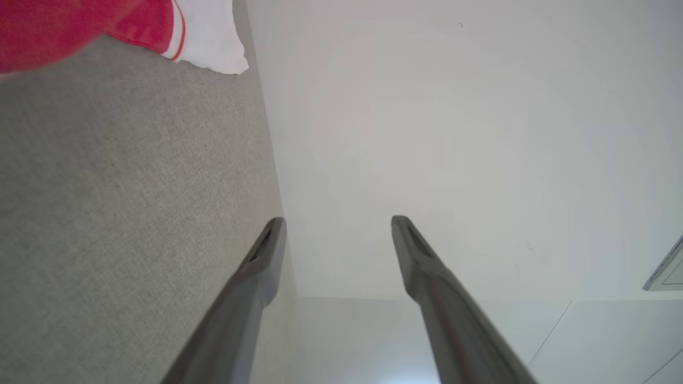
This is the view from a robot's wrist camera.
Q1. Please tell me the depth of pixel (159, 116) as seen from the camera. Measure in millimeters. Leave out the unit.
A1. 173

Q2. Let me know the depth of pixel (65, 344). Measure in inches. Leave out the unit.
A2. 4.7

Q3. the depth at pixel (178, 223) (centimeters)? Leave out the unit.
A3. 18.8

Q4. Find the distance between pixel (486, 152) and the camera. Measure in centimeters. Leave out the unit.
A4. 51.4

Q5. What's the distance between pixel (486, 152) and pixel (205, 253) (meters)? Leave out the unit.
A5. 0.511

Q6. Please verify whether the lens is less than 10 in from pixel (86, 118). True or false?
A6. True

